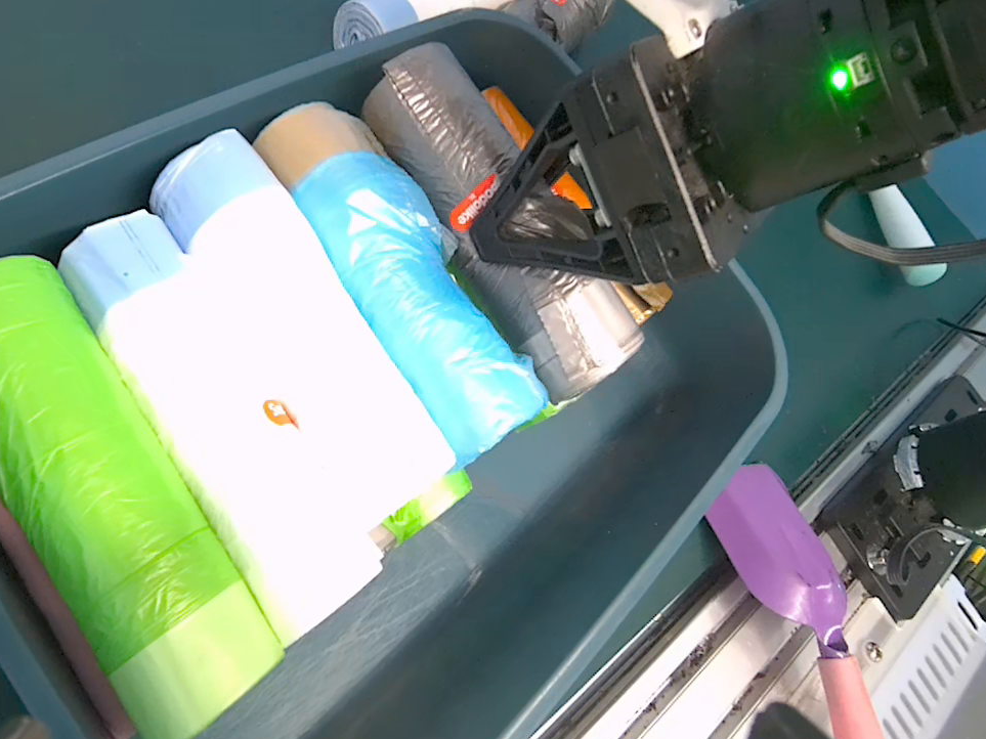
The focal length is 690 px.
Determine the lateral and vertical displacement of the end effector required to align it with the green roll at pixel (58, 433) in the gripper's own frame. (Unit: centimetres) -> 9.5 to the left / 2.5 down
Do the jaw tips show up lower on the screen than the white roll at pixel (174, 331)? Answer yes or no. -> yes
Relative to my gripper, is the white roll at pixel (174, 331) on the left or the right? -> left
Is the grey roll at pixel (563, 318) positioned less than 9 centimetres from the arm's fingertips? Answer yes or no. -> no
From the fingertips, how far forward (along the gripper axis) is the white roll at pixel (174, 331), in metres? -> 0.140
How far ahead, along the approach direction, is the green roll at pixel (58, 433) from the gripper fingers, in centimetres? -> 10.3
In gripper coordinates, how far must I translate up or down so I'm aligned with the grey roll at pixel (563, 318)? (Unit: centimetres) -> 2.9 down
